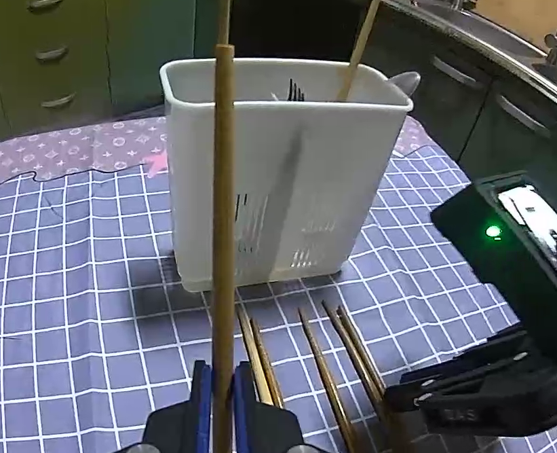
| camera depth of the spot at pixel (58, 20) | 129.9 centimetres |
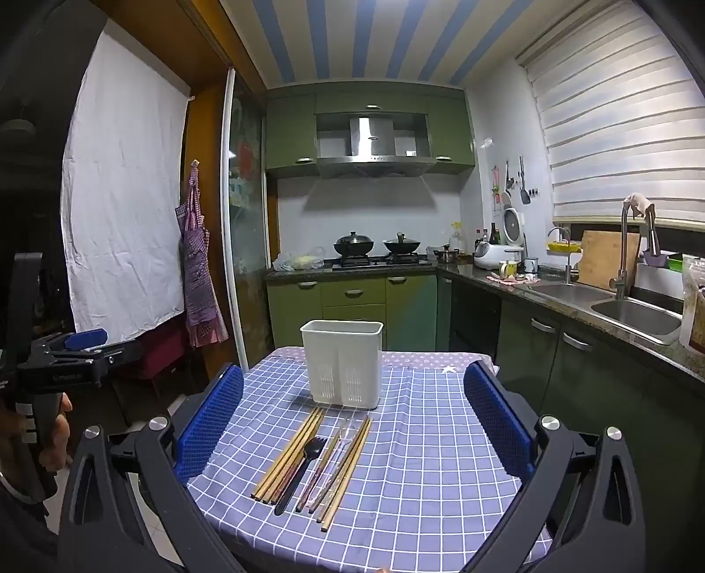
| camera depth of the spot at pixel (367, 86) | 183.6 centimetres |
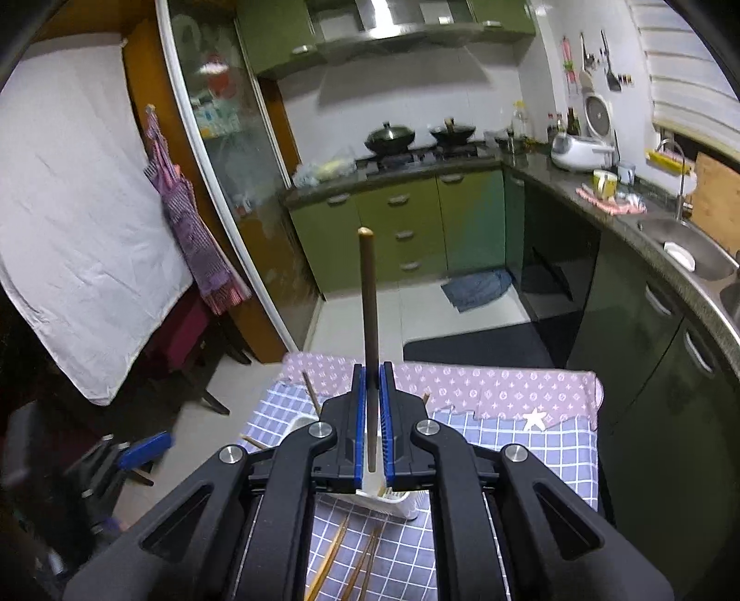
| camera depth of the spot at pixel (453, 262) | 179.7 centimetres |
